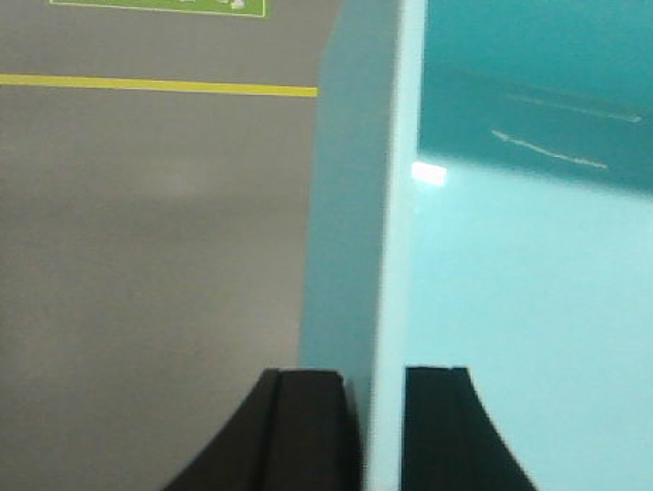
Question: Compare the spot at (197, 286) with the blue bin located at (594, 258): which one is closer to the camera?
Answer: blue bin located at (594, 258)

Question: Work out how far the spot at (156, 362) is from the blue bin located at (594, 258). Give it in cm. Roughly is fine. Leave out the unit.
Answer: 131

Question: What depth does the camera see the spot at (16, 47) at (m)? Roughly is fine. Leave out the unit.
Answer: 2.02

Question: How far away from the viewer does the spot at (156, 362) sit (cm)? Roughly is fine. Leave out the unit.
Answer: 145

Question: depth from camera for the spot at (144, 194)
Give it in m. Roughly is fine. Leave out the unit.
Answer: 1.67

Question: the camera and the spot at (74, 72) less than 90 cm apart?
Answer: no

